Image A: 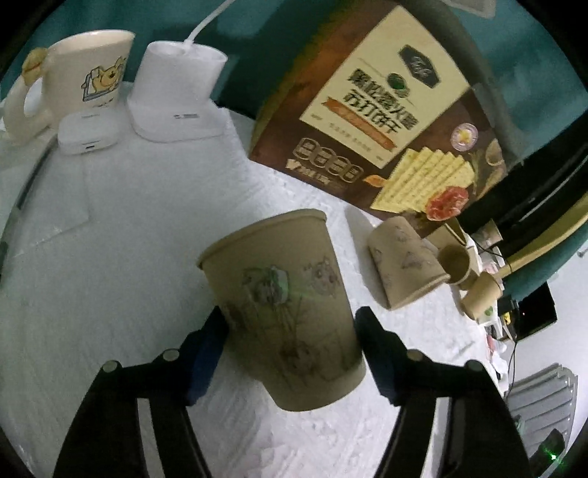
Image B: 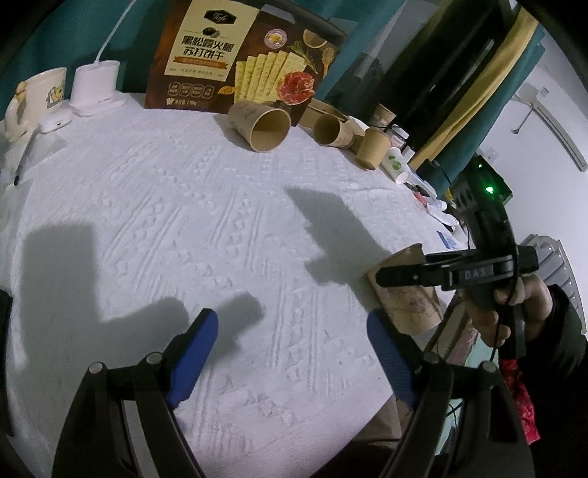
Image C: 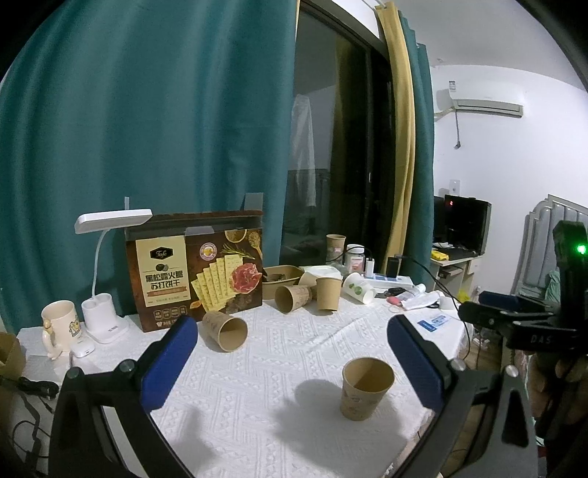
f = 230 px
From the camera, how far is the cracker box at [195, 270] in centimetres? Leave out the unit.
47.5
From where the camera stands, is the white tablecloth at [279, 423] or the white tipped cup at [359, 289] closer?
white tablecloth
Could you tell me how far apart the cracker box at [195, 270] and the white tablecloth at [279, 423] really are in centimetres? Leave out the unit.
35.9
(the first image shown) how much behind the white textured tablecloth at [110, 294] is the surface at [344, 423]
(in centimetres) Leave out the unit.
3.6
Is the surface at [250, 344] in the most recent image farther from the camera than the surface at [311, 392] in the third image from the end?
Yes
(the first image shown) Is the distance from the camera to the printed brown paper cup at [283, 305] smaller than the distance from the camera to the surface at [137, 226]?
Yes
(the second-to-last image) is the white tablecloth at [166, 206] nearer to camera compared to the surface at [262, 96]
Yes
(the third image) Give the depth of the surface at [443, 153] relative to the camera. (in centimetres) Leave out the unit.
173.2
